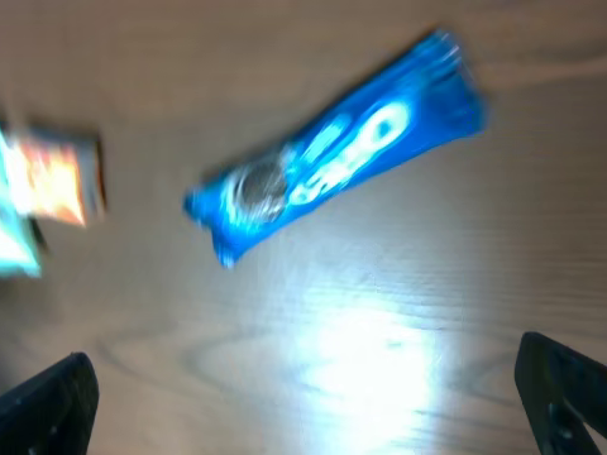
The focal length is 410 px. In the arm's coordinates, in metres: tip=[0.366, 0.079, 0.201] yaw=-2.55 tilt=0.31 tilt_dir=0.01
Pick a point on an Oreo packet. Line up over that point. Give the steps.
Oreo packet: at (330, 144)
Going straight down, the gripper lands at: (374, 201)
Gap right in the picture ≈ -0.028 m
Gap up in the picture ≈ 0.041 m
Picture right, in the arm's axes = (cos(yaw), sin(yaw)) = (cos(-2.55), sin(-2.55)) = (-0.830, -0.558)
Picture up, in the arm's axes = (-sin(yaw), cos(yaw)) = (0.558, -0.830)
Move = gap right × picture right + gap up × picture up = -0.028 × (-0.830, -0.558) + 0.041 × (0.558, -0.830) = (0.046, -0.018) m
Goal = tip + move = (0.366, 0.079) + (0.046, -0.018) = (0.412, 0.061) m
Distance to move = √(0.046² + (-0.018)²) = 0.049 m
Lined up to begin with (within 0.02 m)? 0.049 ≥ 0.02, so no
